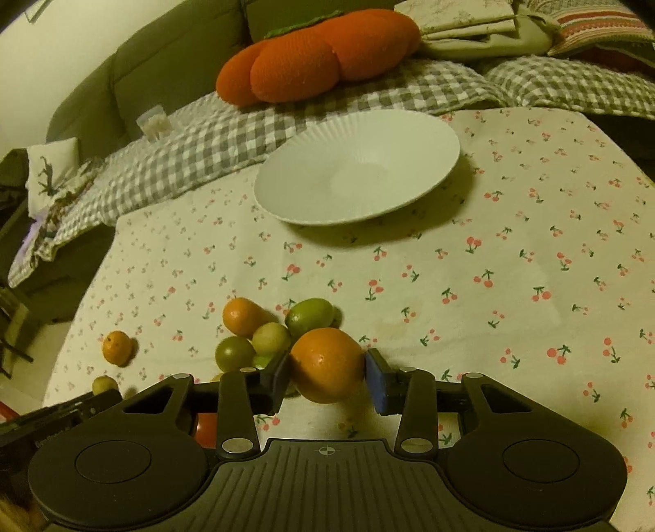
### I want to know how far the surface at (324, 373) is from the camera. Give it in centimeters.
12.3 centimeters.

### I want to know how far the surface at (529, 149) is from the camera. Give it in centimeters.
26.5 centimeters.

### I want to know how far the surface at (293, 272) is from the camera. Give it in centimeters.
25.9 centimeters.

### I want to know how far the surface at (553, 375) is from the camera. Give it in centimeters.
13.9 centimeters.

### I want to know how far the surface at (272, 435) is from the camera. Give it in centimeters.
17.5 centimeters.

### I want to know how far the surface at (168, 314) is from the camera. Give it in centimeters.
28.2 centimeters.

